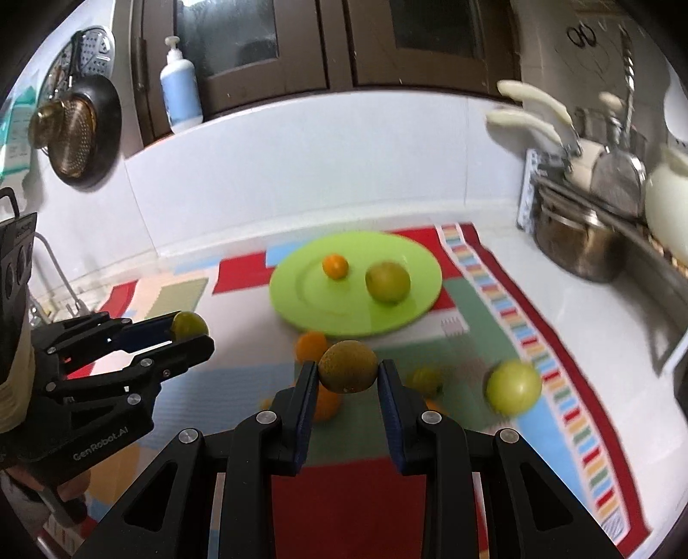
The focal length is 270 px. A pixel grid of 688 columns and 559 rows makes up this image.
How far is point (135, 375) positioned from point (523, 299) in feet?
1.256

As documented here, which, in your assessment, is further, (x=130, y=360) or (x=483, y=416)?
(x=130, y=360)

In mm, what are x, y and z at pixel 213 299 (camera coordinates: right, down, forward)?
(-197, 6, 355)

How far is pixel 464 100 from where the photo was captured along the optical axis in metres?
0.312

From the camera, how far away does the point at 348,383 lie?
107 millimetres

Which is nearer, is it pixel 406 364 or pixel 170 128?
pixel 406 364

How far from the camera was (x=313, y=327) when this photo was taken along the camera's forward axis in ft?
0.883

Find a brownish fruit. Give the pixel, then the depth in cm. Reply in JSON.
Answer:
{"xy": [347, 367], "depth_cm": 10.6}

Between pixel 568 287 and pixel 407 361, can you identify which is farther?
pixel 568 287

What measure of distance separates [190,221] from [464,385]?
46.9 centimetres

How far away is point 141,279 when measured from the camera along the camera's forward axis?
0.415 m

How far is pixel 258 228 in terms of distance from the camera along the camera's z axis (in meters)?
0.419

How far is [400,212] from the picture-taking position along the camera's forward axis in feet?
1.375

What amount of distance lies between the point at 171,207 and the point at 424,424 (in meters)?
0.481

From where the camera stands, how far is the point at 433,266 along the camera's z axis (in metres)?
0.329

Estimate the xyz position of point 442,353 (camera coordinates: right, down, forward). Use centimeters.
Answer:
(9.3, 5.7, 24.6)

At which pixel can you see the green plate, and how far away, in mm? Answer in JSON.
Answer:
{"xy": [310, 301], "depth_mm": 320}

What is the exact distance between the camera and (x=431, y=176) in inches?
15.54

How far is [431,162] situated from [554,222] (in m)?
0.227
